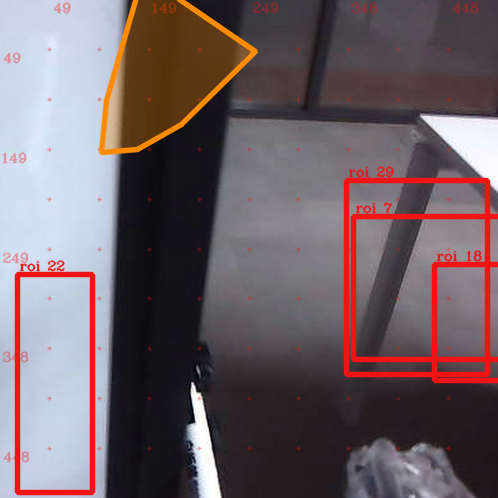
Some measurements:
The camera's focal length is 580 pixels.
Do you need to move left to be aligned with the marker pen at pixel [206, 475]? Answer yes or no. no
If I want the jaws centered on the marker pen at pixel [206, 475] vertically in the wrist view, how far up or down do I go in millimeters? down 165 millimeters
